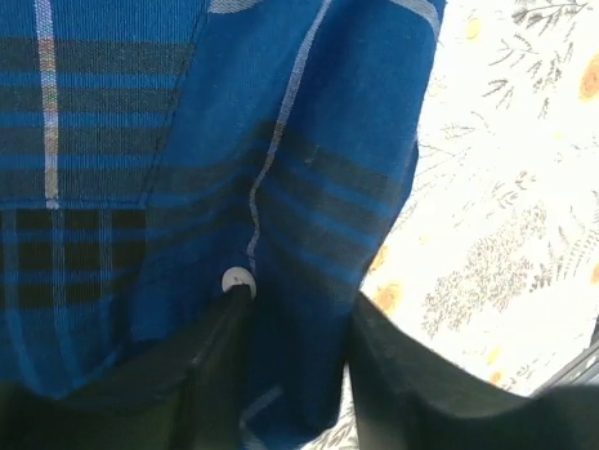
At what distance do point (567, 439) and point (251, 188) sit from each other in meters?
0.12

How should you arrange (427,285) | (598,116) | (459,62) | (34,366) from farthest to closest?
(598,116), (427,285), (459,62), (34,366)

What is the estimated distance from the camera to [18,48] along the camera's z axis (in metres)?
0.11

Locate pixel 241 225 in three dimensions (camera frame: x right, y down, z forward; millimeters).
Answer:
(-17, 0, 149)

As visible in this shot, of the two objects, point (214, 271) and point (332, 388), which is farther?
point (214, 271)

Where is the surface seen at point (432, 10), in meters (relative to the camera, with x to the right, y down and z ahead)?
(0.033, -0.052, 0.125)

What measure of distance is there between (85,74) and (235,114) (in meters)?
0.04

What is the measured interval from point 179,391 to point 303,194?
0.220 ft

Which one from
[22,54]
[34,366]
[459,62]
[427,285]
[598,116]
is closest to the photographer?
[22,54]

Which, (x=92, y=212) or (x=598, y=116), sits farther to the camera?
(x=598, y=116)

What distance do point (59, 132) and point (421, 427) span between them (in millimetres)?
107

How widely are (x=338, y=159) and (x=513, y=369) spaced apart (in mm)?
460

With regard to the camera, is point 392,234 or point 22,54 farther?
point 392,234

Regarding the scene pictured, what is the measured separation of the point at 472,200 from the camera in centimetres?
35.6

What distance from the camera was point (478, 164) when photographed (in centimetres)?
34.6

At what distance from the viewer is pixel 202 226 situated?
144 millimetres

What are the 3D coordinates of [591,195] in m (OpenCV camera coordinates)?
(0.269, -0.027, 0.460)

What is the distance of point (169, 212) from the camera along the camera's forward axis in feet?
0.45

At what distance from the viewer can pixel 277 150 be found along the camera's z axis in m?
0.14

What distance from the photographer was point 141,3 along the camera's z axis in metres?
0.12

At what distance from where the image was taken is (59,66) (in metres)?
0.12

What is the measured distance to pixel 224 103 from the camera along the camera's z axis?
13.0 centimetres

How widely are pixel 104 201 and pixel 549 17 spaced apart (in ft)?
1.05
